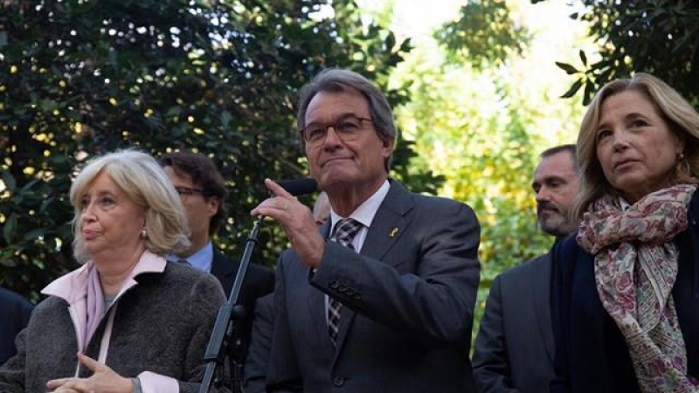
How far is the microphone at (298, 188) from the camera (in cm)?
446.1
